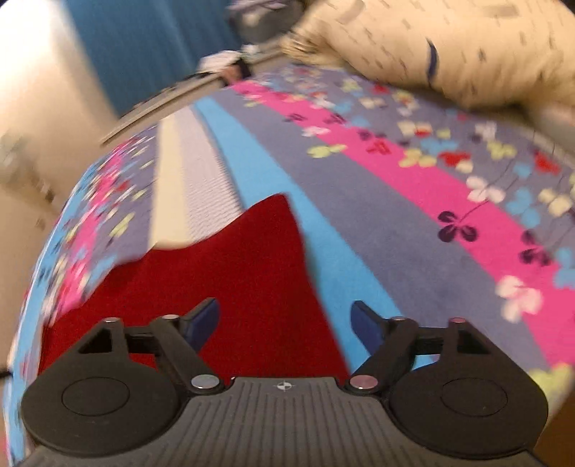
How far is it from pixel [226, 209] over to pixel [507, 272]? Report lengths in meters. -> 0.46 meters
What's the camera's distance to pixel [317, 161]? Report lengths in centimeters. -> 52 centimeters
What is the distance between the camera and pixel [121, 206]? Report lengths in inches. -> 27 inches
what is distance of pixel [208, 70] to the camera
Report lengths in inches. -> 68 inches
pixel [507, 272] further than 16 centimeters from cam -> yep
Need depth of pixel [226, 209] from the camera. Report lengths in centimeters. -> 49 centimeters
